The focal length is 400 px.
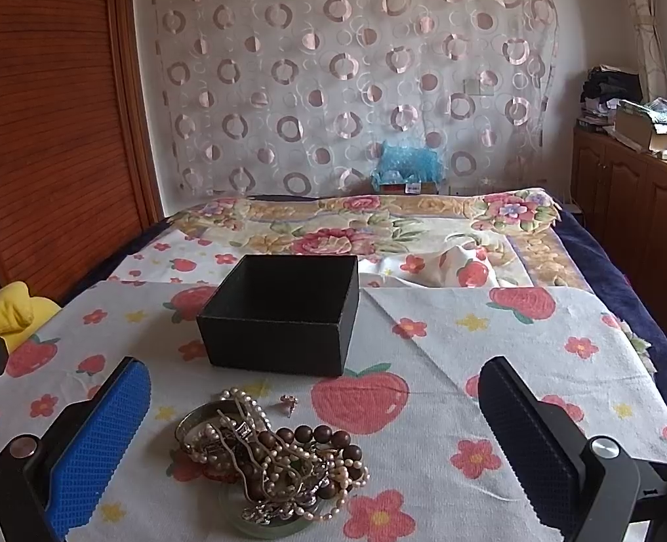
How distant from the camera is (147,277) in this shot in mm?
994

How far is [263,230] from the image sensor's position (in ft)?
4.577

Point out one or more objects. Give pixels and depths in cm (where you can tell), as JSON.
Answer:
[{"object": "floral blanket", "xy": [350, 228], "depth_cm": 135.9}, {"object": "pale green bangle", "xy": [271, 531]}, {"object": "cloth", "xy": [448, 497], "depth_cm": 22.5}, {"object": "open black box", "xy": [281, 323], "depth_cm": 32.3}, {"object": "small earring", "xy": [286, 403], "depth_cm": 31.1}]

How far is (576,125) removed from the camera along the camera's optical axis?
186.5 centimetres

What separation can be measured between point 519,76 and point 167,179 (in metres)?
2.145

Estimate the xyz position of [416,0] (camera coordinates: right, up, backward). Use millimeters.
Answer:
(448, 1379, -1714)

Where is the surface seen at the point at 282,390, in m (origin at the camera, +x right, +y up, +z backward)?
(-0.042, -0.101, -0.330)

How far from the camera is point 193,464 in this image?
0.854 ft

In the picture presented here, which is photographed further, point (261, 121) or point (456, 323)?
point (261, 121)

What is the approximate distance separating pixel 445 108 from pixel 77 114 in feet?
5.734

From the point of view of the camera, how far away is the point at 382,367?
1.138 ft

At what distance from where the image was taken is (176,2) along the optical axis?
1.812m

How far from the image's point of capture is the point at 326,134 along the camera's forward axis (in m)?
2.111

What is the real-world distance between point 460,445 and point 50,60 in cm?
127.9

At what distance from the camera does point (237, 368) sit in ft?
1.167

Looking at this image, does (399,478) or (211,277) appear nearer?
(399,478)

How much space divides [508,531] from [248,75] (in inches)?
88.68
